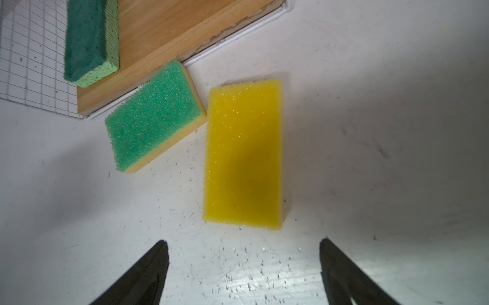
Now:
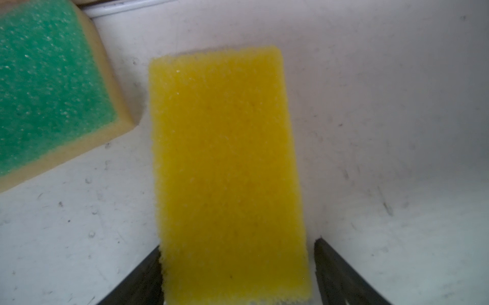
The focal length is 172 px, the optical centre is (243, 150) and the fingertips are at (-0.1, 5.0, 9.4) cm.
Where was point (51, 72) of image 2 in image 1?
[173, 96]
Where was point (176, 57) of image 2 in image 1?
[222, 86]
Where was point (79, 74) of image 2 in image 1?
[184, 95]
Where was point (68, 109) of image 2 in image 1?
[181, 112]
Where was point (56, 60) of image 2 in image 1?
[175, 90]
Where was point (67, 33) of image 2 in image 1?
[179, 77]
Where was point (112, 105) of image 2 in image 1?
[198, 107]
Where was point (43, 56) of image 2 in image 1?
[170, 89]
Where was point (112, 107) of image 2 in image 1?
[198, 108]
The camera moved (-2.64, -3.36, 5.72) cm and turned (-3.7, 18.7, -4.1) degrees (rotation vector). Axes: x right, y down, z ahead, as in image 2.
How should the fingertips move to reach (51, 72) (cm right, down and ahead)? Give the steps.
Match in image 1: (173, 96)
Lens distortion: small
Without the rotation = (173, 96) rotated by (3.7, -18.7, 4.1) degrees = (97, 61)
Parallax in x = 97 - 51 = 46 px
Pixels from centre = 97 - 243 = -146 px
Depth = (focal length · move right - pixels from centre · move ahead) / parallax = (172 · (-2.64) - (-146) · 5.72) / 46 = (-454.08 - (-835.12)) / 46 = 381.04 / 46 = 8.3 cm
Right of the camera ≈ -9.3 cm
Down from the camera ≈ -3.5 cm
From the fingertips = (right, down, depth) - fingertips = (-9.3, -3.5, 8.3) - (-0.1, 5.0, 9.4) = (-9.2, -8.5, -1.1) cm
Would the fingertips close on that exact spot? no
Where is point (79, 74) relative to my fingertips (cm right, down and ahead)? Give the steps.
Match in image 1: (184, 95)
Lens distortion: small
Without the rotation = (184, 95) rotated by (3.7, -18.7, 4.1) degrees = (113, 63)
Parallax in x = 113 - 79 = 34 px
Pixels from centre = 113 - 243 = -130 px
Depth = (focal length · move right - pixels from centre · move ahead) / parallax = (172 · (-2.64) - (-130) · 5.72) / 34 = (-454.08 - (-743.6)) / 34 = 289.52 / 34 = 8.5 cm
Right of the camera ≈ -8.2 cm
Down from the camera ≈ -3.5 cm
From the fingertips = (right, down, depth) - fingertips = (-8.2, -3.5, 8.5) - (-0.1, 5.0, 9.4) = (-8.1, -8.5, -0.9) cm
Would the fingertips close on that exact spot? no
